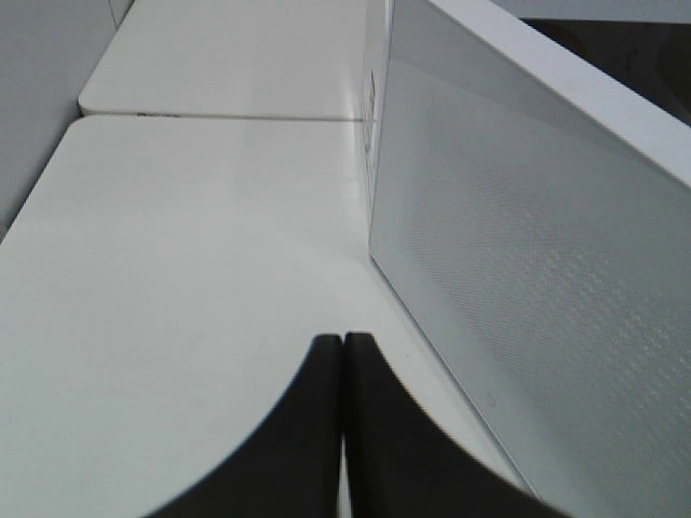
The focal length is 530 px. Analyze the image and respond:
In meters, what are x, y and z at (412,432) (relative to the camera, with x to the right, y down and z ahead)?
(0.010, 0.029, 0.079)

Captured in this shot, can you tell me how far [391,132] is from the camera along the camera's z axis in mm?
367

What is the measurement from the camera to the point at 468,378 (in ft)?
1.22

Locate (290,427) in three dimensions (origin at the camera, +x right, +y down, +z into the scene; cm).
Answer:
(-0.8, 2.9, 8.0)

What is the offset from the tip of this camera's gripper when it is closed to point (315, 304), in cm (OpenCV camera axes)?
(-2.3, 2.6, 31.8)

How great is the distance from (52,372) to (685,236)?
0.40m

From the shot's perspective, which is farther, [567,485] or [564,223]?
[567,485]

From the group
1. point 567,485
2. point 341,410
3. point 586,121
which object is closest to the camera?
point 341,410

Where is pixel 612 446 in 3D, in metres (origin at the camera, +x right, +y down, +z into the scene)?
(0.129, 0.101, 0.258)

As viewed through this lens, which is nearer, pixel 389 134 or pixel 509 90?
pixel 509 90

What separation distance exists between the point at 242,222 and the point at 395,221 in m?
0.17

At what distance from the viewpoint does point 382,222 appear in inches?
16.73

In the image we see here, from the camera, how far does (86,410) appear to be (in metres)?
0.37

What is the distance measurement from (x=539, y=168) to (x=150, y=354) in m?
0.31

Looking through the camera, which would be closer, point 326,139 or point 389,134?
point 389,134

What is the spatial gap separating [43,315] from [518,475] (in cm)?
37.4

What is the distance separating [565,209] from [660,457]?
0.372 ft

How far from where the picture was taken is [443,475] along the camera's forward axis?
6.7 centimetres

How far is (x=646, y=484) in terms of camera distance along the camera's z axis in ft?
0.80

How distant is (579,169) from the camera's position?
0.743 feet

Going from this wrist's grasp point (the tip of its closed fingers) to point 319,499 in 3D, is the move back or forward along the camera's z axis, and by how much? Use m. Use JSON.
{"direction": "back", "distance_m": 0.060}

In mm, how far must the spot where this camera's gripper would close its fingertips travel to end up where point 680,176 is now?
145

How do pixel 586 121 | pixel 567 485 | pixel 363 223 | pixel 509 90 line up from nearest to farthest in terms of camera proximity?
pixel 586 121 < pixel 509 90 < pixel 567 485 < pixel 363 223

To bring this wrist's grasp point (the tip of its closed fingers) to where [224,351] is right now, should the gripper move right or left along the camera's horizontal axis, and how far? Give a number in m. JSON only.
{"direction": "left", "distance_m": 0.091}

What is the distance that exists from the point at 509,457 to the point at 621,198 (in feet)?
0.70

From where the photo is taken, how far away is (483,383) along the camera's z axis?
356 millimetres

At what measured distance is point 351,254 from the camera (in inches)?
18.79
